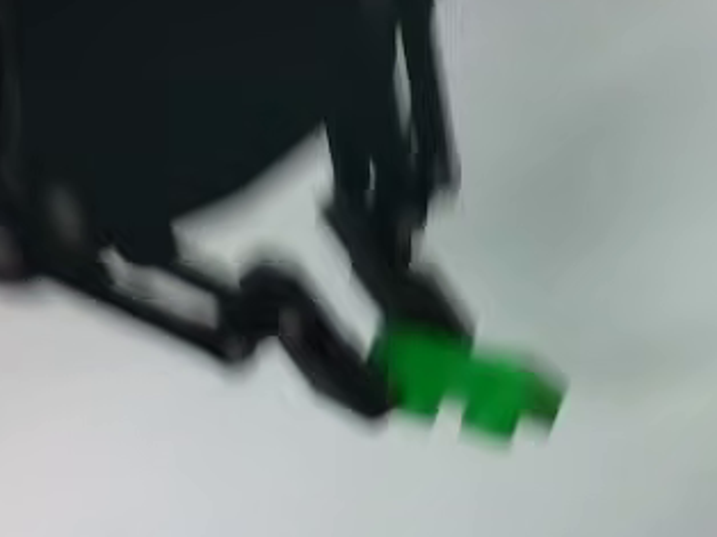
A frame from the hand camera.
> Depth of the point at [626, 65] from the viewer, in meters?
Looks like 0.392 meters.
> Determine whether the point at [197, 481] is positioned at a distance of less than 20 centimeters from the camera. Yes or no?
no
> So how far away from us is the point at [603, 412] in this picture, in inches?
That's 12.9 inches.
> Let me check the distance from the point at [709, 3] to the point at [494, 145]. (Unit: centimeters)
Just about 7.3 centimeters.
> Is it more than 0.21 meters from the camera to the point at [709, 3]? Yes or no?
yes
